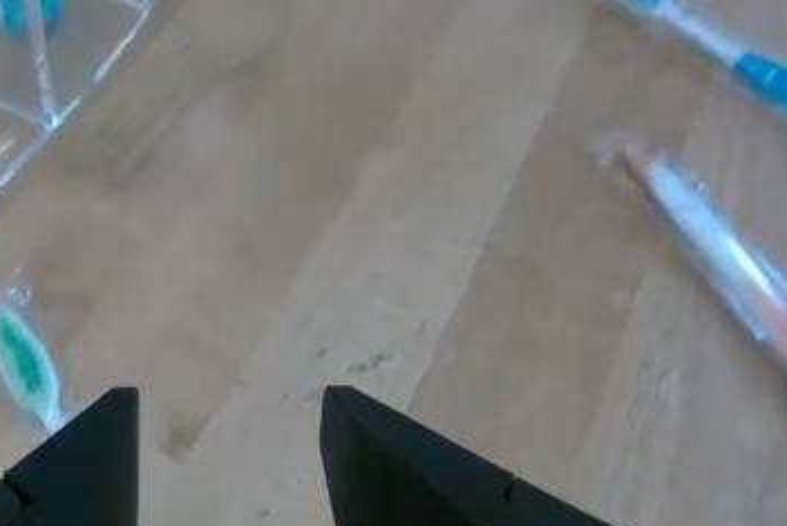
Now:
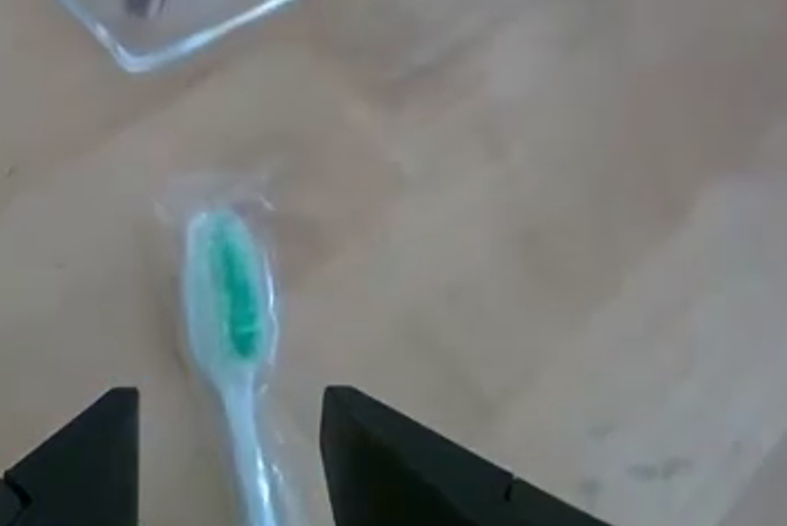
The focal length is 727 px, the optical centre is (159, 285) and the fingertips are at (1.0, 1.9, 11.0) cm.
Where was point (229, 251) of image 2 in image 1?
[6, 331]
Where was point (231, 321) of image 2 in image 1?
[22, 372]
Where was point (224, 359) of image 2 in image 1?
[27, 396]
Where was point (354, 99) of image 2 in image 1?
[95, 200]
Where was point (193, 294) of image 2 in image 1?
[3, 366]
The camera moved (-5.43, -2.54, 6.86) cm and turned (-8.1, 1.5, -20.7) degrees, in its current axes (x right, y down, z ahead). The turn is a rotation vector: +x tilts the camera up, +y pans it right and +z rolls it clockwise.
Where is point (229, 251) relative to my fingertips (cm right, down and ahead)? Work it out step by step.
In image 1: (6, 331)
Lens distortion: small
Without the rotation = (6, 331) rotated by (8.1, -1.5, 20.7) degrees = (-3, 169)
Disparity in x = -3 - 229 = -232 px
Pixels from centre = -3 - 159 = -162 px
Depth = (focal length * move right - pixels from centre * move ahead) / disparity = (727 * (-5.43) - (-162) * 6.86) / (-232) = (-3947.61 - (-1111.32)) / (-232) = -2836.29 / (-232) = 12.2 cm
Right of the camera = (x - centre x) * depth / focal length = (229 - 159) * 12.2 / 727 = 1.2 cm
Down from the camera = (y - centre y) * depth / focal length = (251 - 285) * 12.2 / 727 = -0.6 cm
Offset = (right, down, depth) - fingertips = (1.2, -0.6, 12.2) - (1.0, 1.9, 11.0) = (0.2, -2.5, 1.2) cm
Between the fingers? no
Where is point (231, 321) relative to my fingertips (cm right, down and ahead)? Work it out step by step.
In image 1: (22, 372)
Lens distortion: small
Without the rotation = (22, 372) rotated by (8.1, -1.5, 20.7) degrees = (-1, 214)
Disparity in x = -1 - 231 = -232 px
Pixels from centre = -1 - 159 = -160 px
Depth = (focal length * move right - pixels from centre * move ahead) / disparity = (727 * (-5.43) - (-160) * 6.86) / (-232) = (-3947.61 - (-1097.6)) / (-232) = -2850.01 / (-232) = 12.3 cm
Right of the camera = (x - centre x) * depth / focal length = (231 - 159) * 12.3 / 727 = 1.2 cm
Down from the camera = (y - centre y) * depth / focal length = (321 - 285) * 12.3 / 727 = 0.6 cm
Offset = (right, down, depth) - fingertips = (1.2, 0.6, 12.3) - (1.0, 1.9, 11.0) = (0.2, -1.3, 1.3) cm
Between the fingers? no
